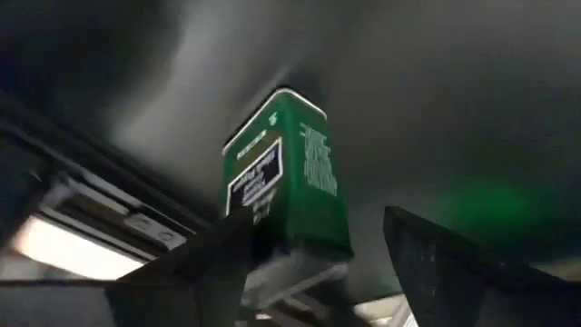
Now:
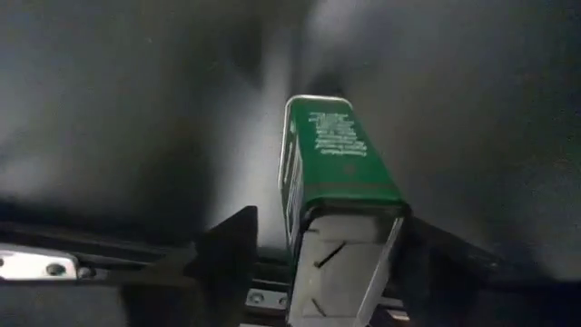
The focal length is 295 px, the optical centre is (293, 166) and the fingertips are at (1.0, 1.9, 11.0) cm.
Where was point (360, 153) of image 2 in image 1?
[333, 193]
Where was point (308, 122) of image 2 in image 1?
[299, 135]
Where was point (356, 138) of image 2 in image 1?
[331, 172]
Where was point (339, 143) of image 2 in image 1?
[320, 175]
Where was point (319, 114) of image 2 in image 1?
[306, 128]
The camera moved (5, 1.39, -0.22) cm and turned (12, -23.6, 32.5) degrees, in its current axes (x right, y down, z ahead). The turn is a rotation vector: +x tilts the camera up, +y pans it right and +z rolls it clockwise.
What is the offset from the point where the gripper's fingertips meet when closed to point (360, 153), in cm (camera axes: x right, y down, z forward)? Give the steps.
Same point in image 1: (333, 193)
Lens distortion: small
With the camera's turn undone = (333, 193) rotated by (-12, 23.6, -32.5) degrees = (500, 194)
Disparity in x = 500 - 360 = 140 px
Pixels from centre = 500 - 293 = 207 px
Depth = (focal length × move right - pixels from centre × move ahead) / disparity = (295 × 5 - 207 × (-0.22)) / 140 = (1475 - (-45.54)) / 140 = 1520.54 / 140 = 10.9 cm
Right of the camera = (x - centre x) × depth / focal length = (360 - 293) × 10.9 / 295 = 2.5 cm
Down from the camera = (y - centre y) × depth / focal length = (153 - 166) × 10.9 / 295 = -0.5 cm
From the fingertips = (right, down, depth) - fingertips = (2.5, -0.5, 10.9) - (1.0, 1.9, 11.0) = (1.5, -2.4, -0.1) cm
Would the fingertips close on that exact spot? no
